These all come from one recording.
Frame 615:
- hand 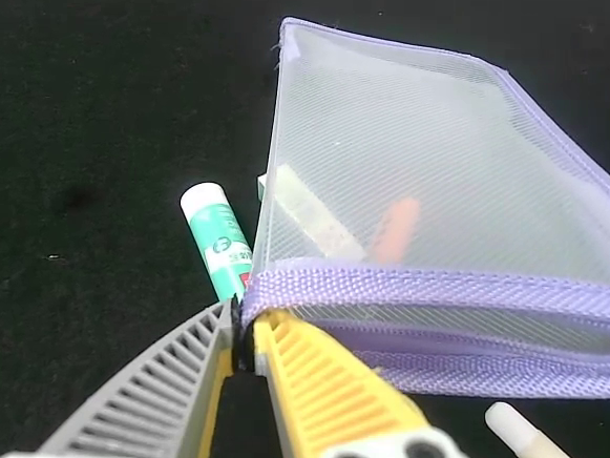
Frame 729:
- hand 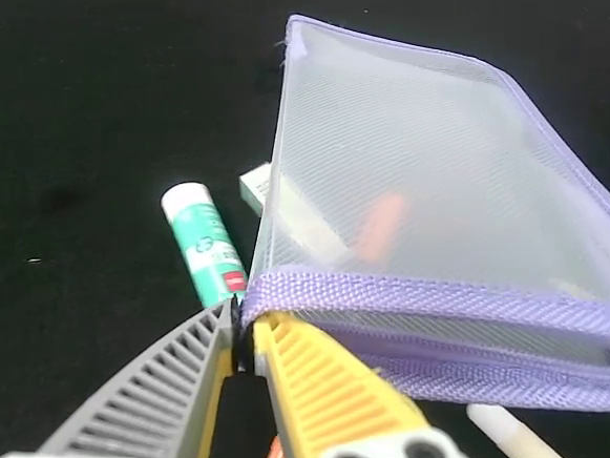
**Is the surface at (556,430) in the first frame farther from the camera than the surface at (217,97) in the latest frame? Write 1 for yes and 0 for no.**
0

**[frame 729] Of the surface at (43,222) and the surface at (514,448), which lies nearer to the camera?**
The surface at (514,448).

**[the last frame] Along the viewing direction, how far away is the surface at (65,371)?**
18cm.

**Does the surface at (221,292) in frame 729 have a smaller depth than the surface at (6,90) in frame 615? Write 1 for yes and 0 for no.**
1

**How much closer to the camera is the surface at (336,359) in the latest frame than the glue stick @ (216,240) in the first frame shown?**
9cm.

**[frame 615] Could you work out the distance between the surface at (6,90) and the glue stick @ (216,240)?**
17cm.

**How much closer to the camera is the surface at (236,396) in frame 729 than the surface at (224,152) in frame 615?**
7cm.

